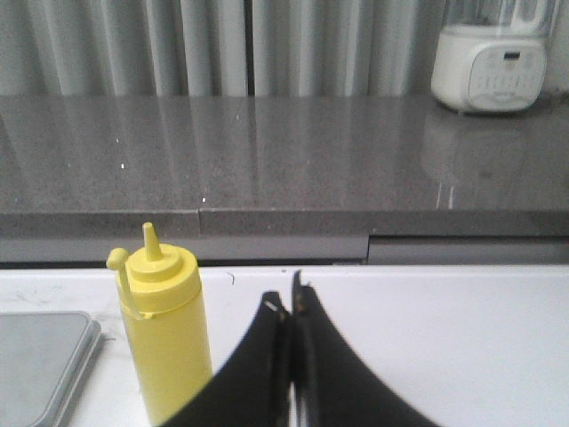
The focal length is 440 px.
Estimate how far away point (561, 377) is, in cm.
44.0
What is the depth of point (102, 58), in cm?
112.0
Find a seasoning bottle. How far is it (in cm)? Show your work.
Position in the image: (164, 334)
Endpoints: (126, 331), (203, 310)
Span in pixels = √((203 − 126)² + (331 − 310)²) = 80 px
True span ≈ 5.8 cm
Depth = focal length × true span / span in pixels = 440 × 5.8 / 80 = 31.9 cm
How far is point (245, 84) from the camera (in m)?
1.128
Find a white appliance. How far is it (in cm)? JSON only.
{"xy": [488, 61], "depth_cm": 86.8}
